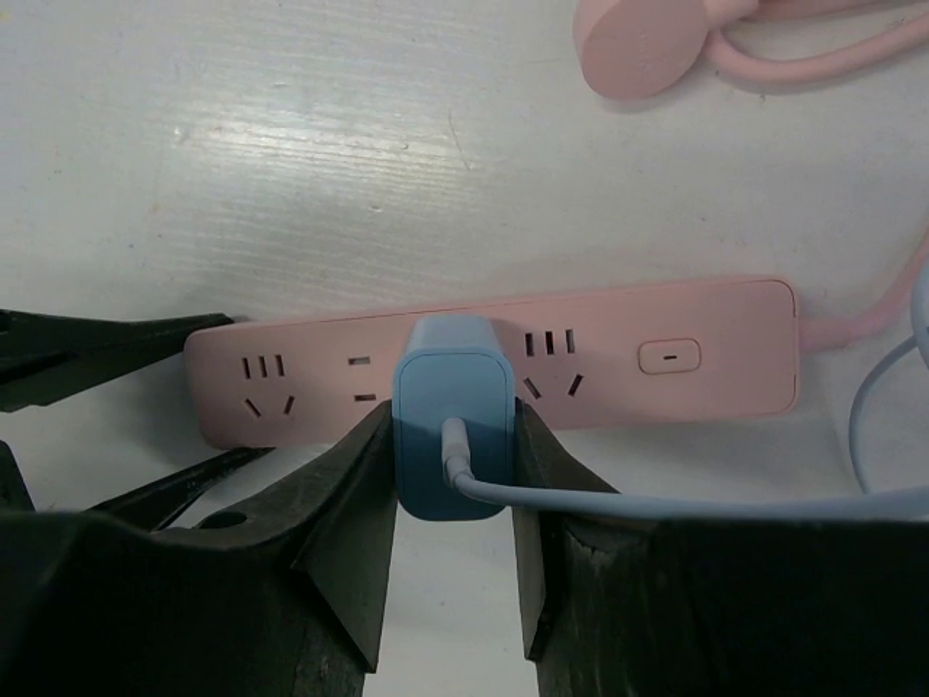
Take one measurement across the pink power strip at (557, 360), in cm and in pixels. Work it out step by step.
Real size ≈ 20.3 cm
Endpoints: (191, 389), (798, 342)
Apparent size = √((798 − 191)² + (389 − 342)²) = 609 px
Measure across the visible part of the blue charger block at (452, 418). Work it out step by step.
Real size ≈ 2.8 cm
Endpoints: (394, 418), (514, 418)
Apparent size = 514 − 394 = 120 px
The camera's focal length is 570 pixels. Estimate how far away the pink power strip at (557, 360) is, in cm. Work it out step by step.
Depth = focal length × real size / apparent size = 570 × 20.3 / 609 = 19.0 cm
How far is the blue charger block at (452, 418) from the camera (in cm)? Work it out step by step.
Depth = focal length × real size / apparent size = 570 × 2.8 / 120 = 13.3 cm
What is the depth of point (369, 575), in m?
0.111
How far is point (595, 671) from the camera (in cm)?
6.1
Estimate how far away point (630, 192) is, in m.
0.195
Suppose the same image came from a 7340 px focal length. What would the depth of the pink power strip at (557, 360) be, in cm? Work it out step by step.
Depth = focal length × real size / apparent size = 7340 × 20.3 / 609 = 244.7 cm
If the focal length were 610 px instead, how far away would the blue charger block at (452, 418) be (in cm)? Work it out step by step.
Depth = focal length × real size / apparent size = 610 × 2.8 / 120 = 14.2 cm
